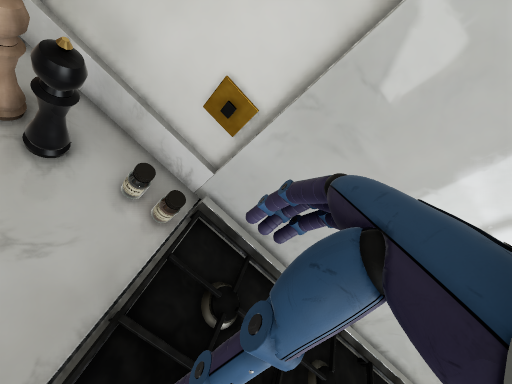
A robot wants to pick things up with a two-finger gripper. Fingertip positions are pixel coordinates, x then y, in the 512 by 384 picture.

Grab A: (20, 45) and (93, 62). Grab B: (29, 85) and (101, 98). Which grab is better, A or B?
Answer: A

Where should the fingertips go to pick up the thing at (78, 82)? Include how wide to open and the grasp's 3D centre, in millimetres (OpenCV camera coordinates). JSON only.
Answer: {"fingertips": [[31, 34], [88, 81]], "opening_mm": 80, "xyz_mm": [-264, -180, 320]}

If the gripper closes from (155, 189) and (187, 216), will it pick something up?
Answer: Yes

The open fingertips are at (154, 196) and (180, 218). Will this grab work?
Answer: Yes

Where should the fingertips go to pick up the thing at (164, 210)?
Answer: [[159, 195], [180, 215]]

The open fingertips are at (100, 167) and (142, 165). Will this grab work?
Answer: No

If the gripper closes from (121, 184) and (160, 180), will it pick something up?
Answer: Yes

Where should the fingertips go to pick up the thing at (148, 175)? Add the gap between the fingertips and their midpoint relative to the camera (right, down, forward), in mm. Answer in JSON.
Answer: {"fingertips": [[126, 170], [153, 186]], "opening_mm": 59, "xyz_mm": [-236, -27, 482]}

